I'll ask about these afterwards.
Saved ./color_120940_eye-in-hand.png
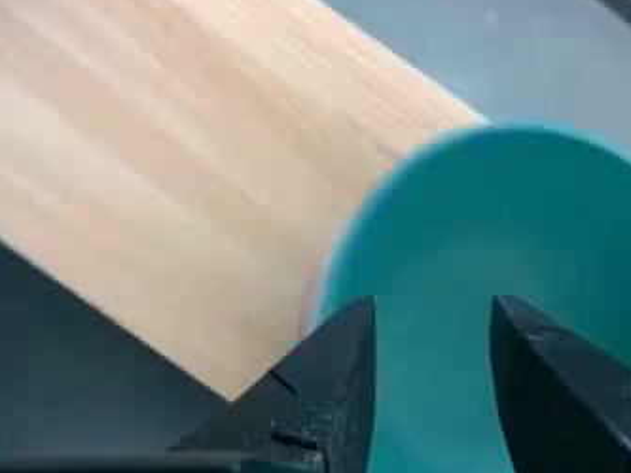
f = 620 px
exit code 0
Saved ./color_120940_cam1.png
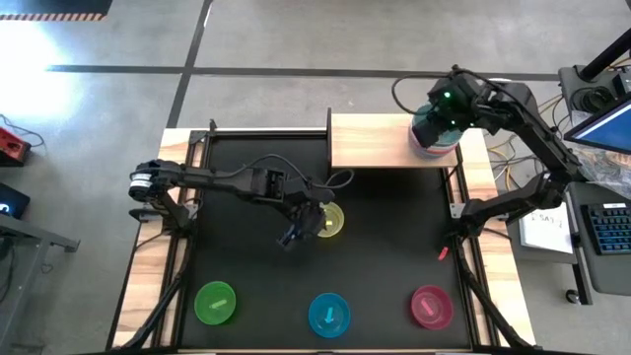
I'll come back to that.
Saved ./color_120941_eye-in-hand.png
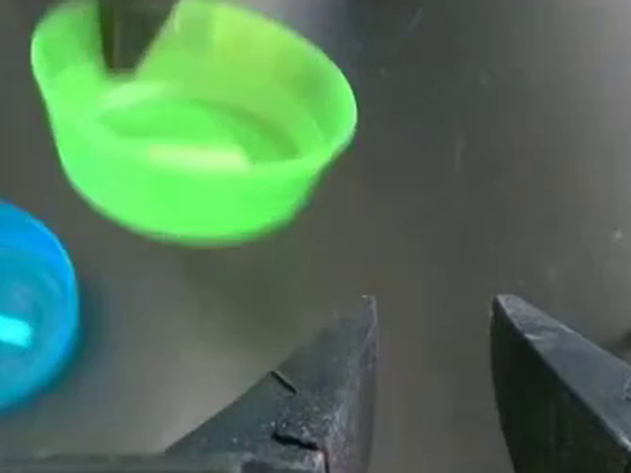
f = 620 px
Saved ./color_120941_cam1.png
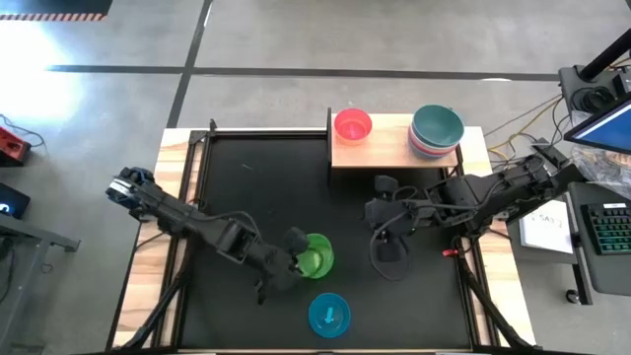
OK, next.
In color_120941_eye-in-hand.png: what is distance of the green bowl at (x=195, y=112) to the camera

0.284 m

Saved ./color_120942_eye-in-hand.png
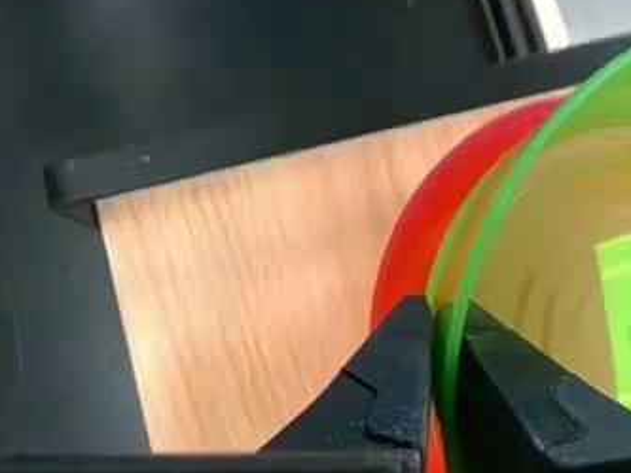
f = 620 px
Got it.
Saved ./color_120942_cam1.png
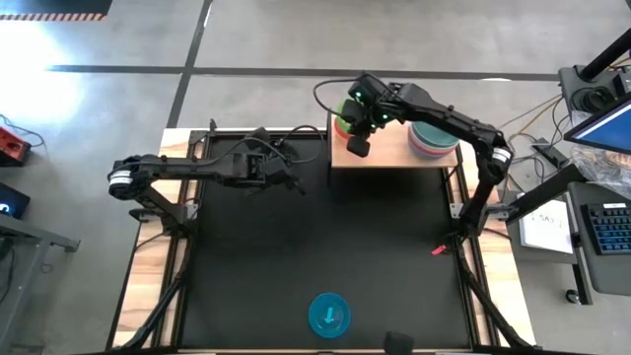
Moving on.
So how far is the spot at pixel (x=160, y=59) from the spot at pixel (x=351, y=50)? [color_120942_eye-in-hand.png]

0.108 m

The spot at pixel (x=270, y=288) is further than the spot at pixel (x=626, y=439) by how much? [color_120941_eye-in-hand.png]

0.346 m

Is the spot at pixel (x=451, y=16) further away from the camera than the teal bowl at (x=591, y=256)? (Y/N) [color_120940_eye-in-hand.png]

Y

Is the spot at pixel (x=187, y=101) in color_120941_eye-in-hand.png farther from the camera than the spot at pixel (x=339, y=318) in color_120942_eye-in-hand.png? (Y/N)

Y

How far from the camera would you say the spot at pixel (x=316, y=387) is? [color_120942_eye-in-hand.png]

0.185 m

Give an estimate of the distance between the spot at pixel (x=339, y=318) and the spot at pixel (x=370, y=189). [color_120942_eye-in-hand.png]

0.041 m

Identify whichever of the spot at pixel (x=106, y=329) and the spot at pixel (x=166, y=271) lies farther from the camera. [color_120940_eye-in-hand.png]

the spot at pixel (x=106, y=329)

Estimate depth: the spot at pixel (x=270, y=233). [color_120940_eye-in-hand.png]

0.312 m

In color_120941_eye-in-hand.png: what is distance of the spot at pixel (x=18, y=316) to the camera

0.389 m

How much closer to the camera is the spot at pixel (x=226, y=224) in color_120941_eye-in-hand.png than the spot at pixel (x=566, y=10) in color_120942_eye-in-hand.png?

0.159 m

